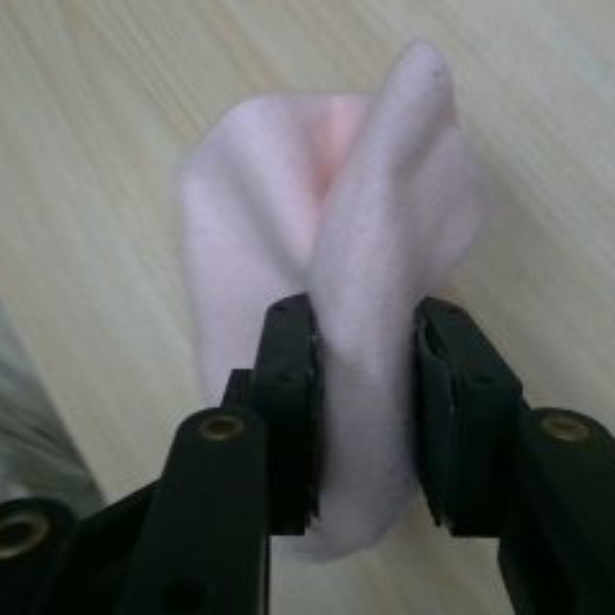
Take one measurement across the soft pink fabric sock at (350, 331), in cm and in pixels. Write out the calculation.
Physical size: about 8.5 cm
Edges: (317, 92), (380, 538)
Size in pixels = sqrt((380 - 317)^2 + (538 - 92)^2) = 450 px
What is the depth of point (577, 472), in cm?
6.2
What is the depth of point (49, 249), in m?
0.16
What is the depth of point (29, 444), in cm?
25.1
